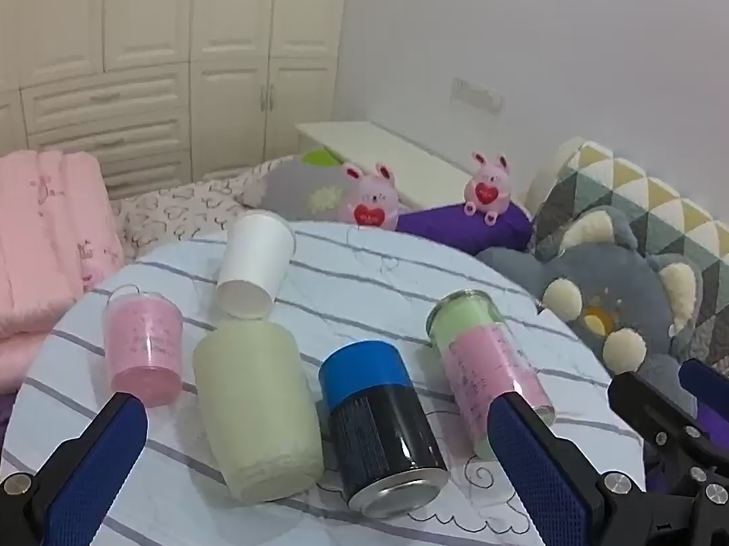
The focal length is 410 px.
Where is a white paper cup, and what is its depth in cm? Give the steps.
Position in the image: (258, 255)
Endpoints: (223, 258), (285, 271)
Span in pixels = sqrt((285 - 223)**2 + (271 - 258)**2) = 63 px
Real span ~ 5.8 cm
Distance = focal length * real span / span in pixels = 410 * 5.8 / 63 = 37.7 cm
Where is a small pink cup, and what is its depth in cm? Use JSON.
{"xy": [142, 324], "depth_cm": 28.1}
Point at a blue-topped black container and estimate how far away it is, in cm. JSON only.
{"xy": [391, 466], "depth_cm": 20.7}
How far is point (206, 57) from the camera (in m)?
1.65
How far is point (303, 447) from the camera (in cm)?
22.5
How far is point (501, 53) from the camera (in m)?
1.14
